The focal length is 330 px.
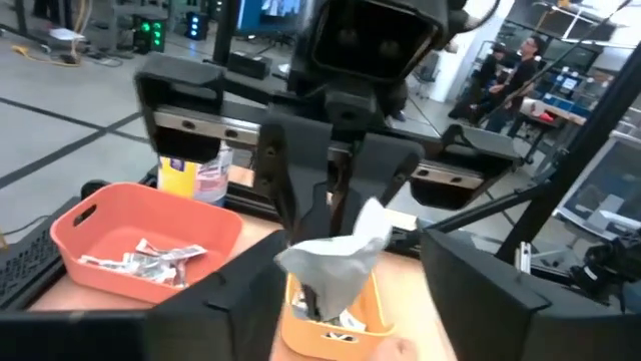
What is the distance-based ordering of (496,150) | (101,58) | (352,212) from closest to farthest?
(352,212)
(496,150)
(101,58)

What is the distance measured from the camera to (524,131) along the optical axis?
435.8 cm

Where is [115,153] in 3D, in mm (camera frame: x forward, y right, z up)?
(2114, -1363, 196)

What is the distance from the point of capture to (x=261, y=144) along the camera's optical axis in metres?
0.146

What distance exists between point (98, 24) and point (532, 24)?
5.426 meters

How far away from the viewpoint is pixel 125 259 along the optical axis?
43.9 centimetres

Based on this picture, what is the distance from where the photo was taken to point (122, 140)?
2.281 m

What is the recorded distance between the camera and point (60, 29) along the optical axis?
3.362m

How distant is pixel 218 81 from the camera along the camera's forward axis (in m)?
0.143

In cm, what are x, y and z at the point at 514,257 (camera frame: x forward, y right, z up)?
(65.3, 38.8, -14.9)

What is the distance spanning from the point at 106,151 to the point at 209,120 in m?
2.387

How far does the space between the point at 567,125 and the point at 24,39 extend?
19.746ft

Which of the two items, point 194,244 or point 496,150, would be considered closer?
point 496,150

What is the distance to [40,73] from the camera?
278.0cm

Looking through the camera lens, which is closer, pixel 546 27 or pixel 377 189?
pixel 377 189

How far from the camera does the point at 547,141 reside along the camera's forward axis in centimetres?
406.5

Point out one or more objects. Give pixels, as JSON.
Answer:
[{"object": "pale crumpled packet", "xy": [339, 255]}]

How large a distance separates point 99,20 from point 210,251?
4.230m
